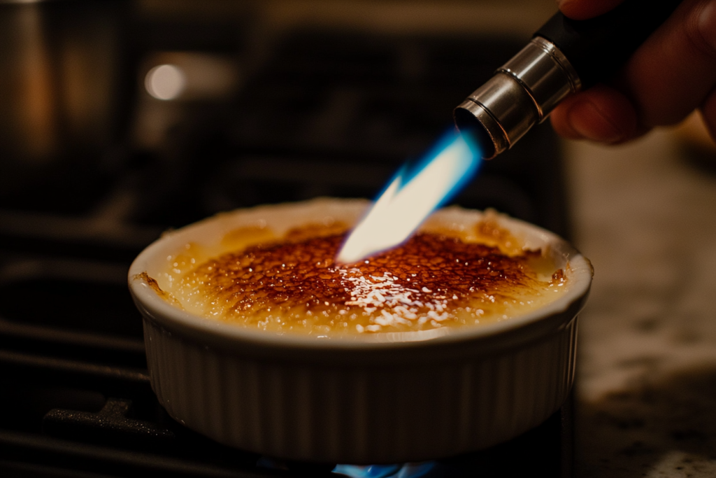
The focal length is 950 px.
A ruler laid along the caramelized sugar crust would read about 9.7 cm.
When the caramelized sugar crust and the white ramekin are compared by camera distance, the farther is the caramelized sugar crust.
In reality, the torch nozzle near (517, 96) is 1.7 cm wide.
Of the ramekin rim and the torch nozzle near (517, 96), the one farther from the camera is the torch nozzle.
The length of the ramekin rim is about 10.0 cm.
